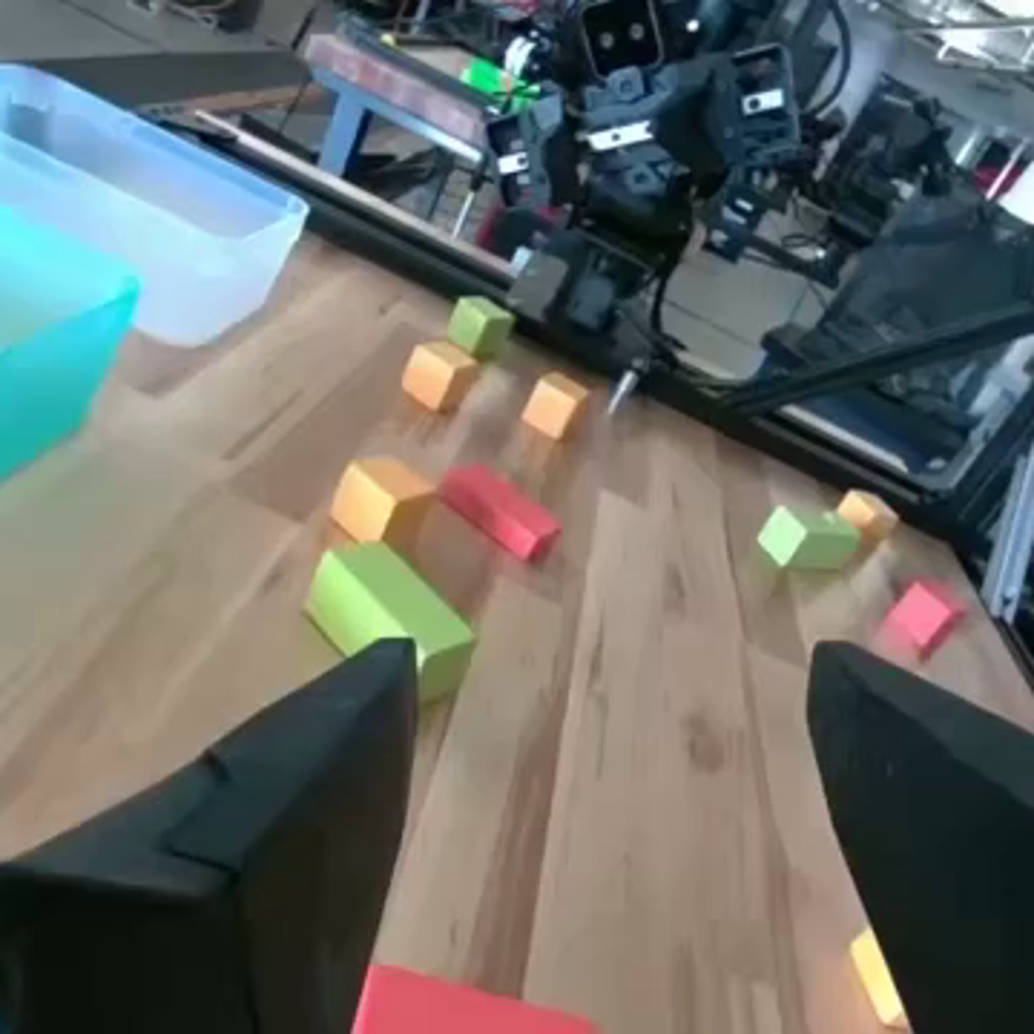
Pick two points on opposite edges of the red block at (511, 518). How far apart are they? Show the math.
Physical span ≈ 6.5 cm
Opposite edges: (448, 472), (550, 547)
Span in the image = √((550 − 448)² + (547 − 472)²) = 127 px
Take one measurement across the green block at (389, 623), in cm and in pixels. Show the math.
Physical span ≈ 6.9 cm
Opposite edges: (324, 558), (456, 690)
Span in the image = √((456 − 324)² + (690 − 558)²) = 187 px
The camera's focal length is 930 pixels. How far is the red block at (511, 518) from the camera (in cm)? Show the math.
Depth = focal length × physical span / span in the image = 930 × 6.5 / 127 = 47.6 cm
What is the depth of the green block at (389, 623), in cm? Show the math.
Depth = focal length × physical span / span in the image = 930 × 6.9 / 187 = 34.3 cm
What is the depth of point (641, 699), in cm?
41.0
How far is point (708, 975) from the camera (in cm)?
29.9
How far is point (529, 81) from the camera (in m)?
0.558
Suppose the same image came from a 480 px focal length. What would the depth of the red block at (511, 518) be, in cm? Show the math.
Depth = focal length × physical span / span in the image = 480 × 6.5 / 127 = 24.6 cm
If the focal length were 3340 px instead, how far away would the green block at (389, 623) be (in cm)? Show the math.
Depth = focal length × physical span / span in the image = 3340 × 6.9 / 187 = 123.2 cm
